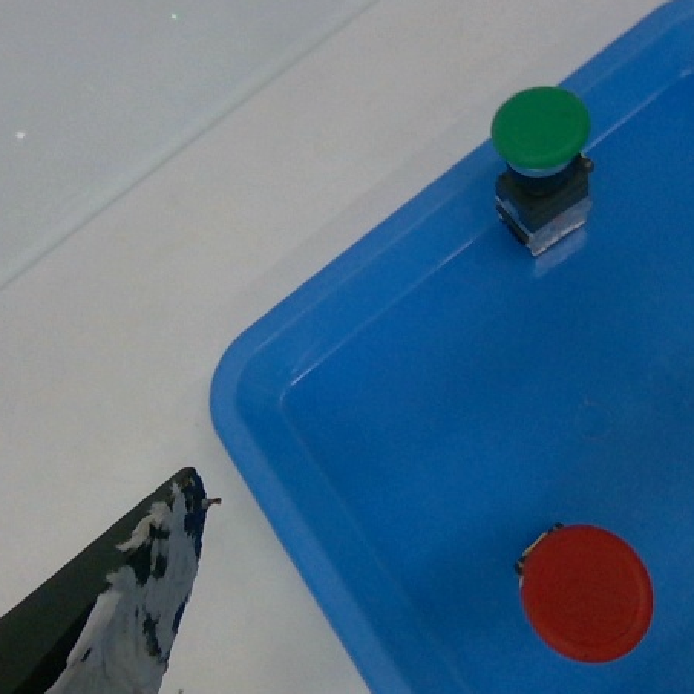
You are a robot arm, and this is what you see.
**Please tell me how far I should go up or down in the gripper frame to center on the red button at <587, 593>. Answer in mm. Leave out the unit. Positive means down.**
83

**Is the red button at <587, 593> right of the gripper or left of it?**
right

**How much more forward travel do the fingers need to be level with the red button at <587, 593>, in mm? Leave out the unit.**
44

